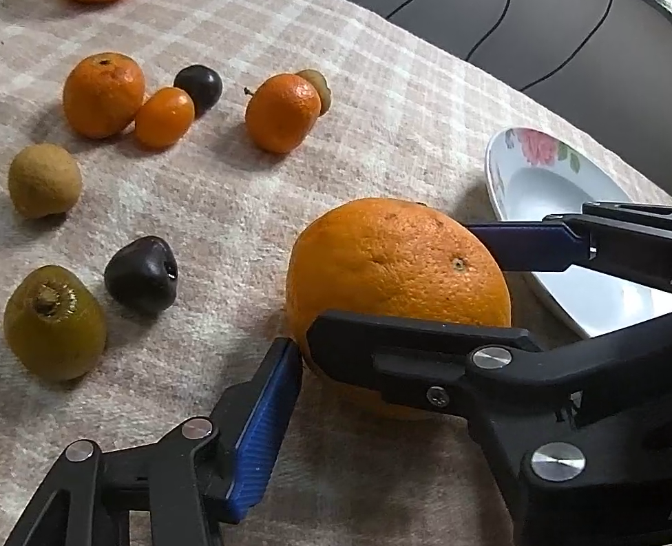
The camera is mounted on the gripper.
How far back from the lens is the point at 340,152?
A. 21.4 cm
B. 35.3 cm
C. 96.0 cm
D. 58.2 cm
A
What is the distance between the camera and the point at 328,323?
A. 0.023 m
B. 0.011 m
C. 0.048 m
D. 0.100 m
D
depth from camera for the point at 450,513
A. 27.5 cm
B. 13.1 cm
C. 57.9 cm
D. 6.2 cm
B
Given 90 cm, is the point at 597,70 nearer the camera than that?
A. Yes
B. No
A
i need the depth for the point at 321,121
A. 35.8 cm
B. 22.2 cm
B
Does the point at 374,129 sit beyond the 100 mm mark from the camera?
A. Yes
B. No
A
